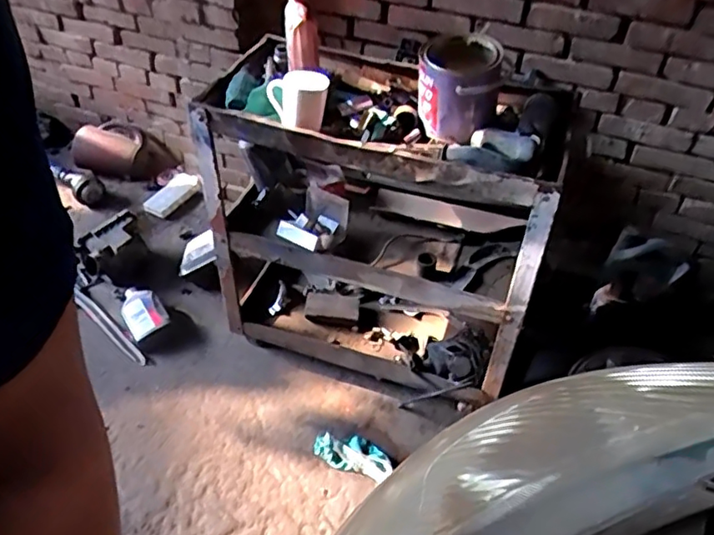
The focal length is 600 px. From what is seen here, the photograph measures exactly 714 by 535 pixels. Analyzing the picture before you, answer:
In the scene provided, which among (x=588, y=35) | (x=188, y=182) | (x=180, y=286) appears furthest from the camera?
(x=188, y=182)

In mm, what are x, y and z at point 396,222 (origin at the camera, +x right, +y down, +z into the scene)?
(99, -114, 1500)

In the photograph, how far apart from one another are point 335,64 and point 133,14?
33.21 inches

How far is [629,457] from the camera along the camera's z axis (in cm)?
37.1

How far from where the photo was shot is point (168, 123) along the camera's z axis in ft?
7.027

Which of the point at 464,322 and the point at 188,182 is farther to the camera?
the point at 188,182

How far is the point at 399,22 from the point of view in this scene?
5.045 ft

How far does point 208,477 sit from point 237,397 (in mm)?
228

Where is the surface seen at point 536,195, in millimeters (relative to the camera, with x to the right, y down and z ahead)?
(310, -124, 1035)

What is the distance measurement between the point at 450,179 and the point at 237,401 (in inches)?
34.31

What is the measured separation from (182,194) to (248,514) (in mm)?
1228

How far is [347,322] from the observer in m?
1.690

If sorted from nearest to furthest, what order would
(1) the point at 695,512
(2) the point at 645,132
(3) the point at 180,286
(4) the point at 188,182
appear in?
(1) the point at 695,512 → (2) the point at 645,132 → (3) the point at 180,286 → (4) the point at 188,182

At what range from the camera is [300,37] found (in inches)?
47.24

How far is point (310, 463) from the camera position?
4.841ft

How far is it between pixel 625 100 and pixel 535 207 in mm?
746

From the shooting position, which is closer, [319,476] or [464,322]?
[319,476]

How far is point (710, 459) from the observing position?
0.356m

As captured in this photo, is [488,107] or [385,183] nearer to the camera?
[488,107]

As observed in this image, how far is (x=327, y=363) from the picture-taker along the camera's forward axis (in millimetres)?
1639

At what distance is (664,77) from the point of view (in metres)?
1.444

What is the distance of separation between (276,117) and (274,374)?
2.553 ft

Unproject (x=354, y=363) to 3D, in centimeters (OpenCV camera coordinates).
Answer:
(-0.6, 25.6, 159.5)
